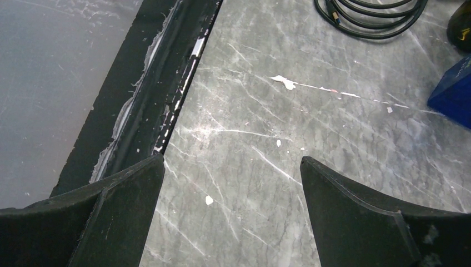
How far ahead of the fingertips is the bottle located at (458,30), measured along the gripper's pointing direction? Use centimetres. 20.8 cm
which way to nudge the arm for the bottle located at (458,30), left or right Right
